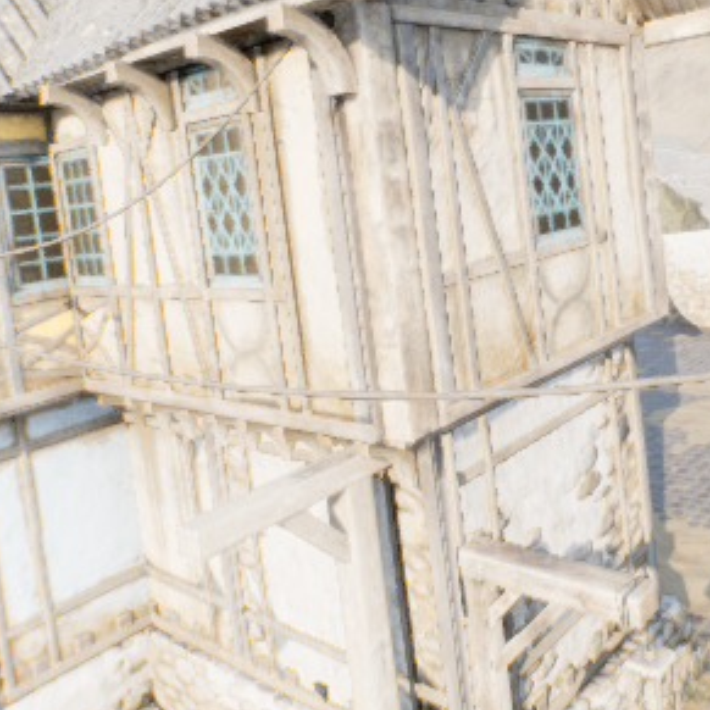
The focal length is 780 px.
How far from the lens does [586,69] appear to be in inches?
266

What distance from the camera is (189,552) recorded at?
5573mm

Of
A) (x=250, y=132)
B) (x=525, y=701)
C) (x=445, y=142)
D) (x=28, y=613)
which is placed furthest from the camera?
(x=28, y=613)

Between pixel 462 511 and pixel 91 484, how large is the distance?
5007mm

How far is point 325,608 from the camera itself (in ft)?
25.4

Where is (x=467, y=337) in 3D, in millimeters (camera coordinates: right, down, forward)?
(846, -138, 5821)

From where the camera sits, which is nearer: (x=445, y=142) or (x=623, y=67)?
(x=445, y=142)

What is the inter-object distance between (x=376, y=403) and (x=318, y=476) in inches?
29.7

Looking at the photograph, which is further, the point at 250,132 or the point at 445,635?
the point at 445,635

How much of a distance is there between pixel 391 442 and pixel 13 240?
185 inches

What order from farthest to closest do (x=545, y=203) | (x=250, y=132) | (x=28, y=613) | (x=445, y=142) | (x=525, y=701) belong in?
(x=28, y=613)
(x=525, y=701)
(x=545, y=203)
(x=250, y=132)
(x=445, y=142)

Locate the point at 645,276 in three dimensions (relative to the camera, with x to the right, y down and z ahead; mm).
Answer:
(2973, -781, 7632)

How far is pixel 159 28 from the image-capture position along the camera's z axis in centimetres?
574

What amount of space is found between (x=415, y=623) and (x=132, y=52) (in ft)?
16.7

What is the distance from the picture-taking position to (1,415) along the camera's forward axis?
28.0ft

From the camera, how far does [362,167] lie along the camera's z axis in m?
5.26

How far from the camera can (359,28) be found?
4.95 meters

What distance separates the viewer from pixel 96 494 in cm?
977

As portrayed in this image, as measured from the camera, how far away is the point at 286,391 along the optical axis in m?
3.57

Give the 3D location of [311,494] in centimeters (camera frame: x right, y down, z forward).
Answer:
(-26, 95, 601)

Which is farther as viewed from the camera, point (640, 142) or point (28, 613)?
point (28, 613)

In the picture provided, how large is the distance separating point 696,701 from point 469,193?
20.2 feet

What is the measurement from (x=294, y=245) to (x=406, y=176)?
1030mm
